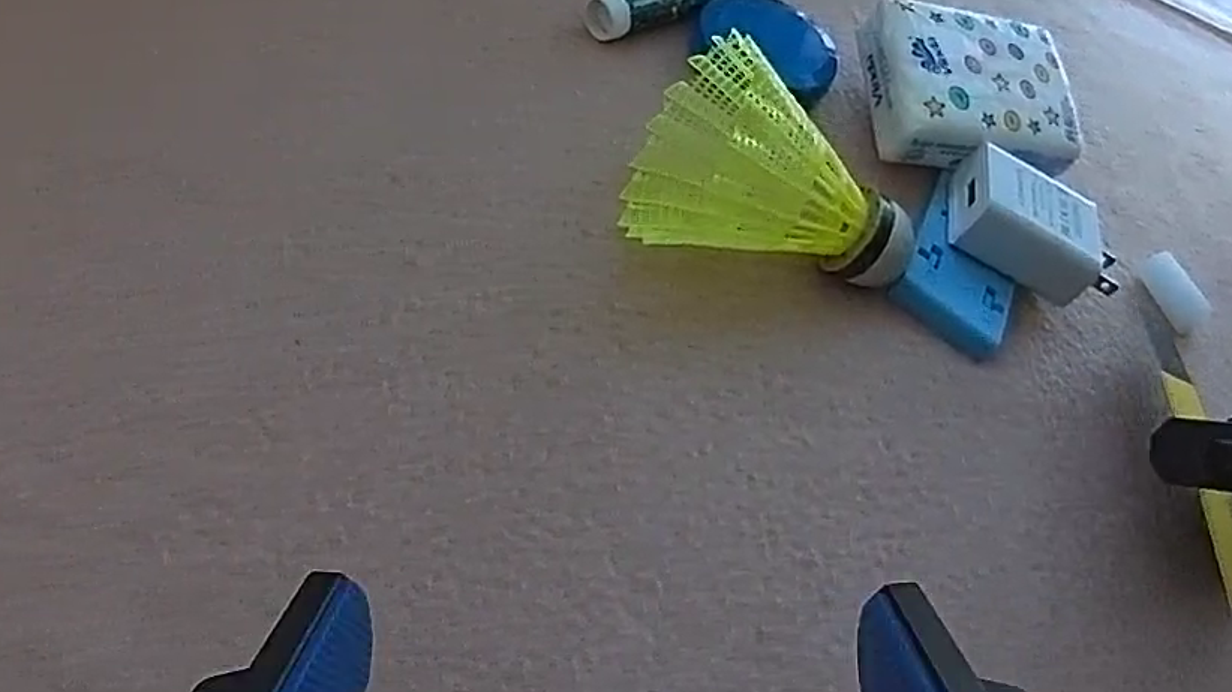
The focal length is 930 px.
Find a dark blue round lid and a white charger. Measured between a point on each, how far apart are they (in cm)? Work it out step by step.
Dark blue round lid: pixel (789, 36), depth: about 29.7 cm
White charger: pixel (1022, 225), depth: about 25.6 cm
Offset in the image plane: about 9.3 cm
Depth offset = 29.7 - 25.6 = 4.1 cm
Distance = sqrt(offset in the image plane^2 + depth offset^2) = sqrt(9.3^2 + 4.1^2) = 10.2 cm
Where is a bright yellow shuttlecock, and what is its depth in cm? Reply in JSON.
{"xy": [730, 171], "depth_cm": 20.9}
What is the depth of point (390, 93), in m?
0.257
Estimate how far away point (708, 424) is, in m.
0.225
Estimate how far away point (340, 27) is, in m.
0.267
